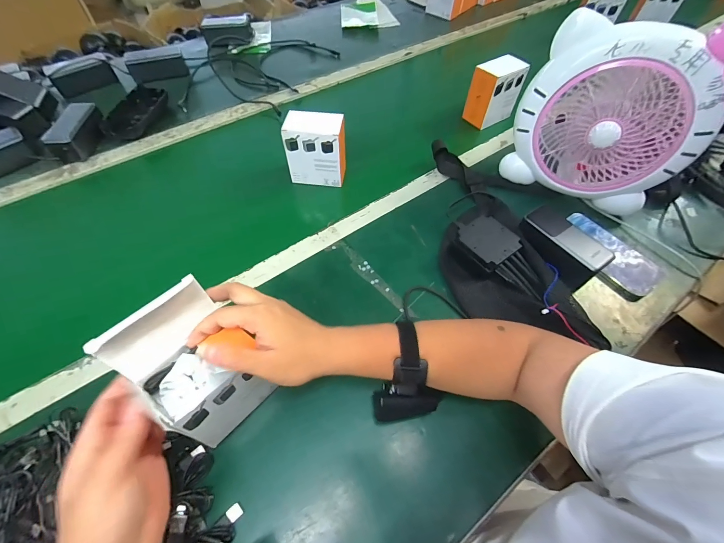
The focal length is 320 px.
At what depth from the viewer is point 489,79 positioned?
0.650 metres

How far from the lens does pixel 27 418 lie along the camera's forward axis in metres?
0.377

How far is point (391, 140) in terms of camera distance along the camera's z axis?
0.716 meters

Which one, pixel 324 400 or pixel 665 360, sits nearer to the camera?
pixel 324 400

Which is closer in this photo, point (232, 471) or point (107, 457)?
point (107, 457)

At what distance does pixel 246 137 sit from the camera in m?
0.835

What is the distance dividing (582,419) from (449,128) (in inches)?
25.90

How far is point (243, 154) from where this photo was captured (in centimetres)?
88.6

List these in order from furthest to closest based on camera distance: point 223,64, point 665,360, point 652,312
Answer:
point 223,64, point 665,360, point 652,312

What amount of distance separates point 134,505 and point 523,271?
0.493 metres

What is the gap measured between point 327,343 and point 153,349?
163mm

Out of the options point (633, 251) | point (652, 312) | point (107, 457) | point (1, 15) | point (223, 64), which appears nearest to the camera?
point (107, 457)

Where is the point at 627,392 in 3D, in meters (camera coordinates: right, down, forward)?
(0.200, 0.091, 0.239)

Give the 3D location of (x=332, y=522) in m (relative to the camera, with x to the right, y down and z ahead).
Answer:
(-0.030, 0.261, 0.330)

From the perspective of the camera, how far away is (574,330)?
1.312 ft

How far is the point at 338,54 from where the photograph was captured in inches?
35.65

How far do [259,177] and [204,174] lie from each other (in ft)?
0.481

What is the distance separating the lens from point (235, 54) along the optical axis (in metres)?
0.883

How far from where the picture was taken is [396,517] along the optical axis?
1.119 feet

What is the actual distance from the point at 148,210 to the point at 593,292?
999 millimetres

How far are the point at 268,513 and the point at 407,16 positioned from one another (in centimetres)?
134.9

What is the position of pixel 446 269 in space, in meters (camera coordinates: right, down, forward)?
(0.133, -0.003, 0.502)

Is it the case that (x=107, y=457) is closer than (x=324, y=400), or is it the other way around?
(x=107, y=457)
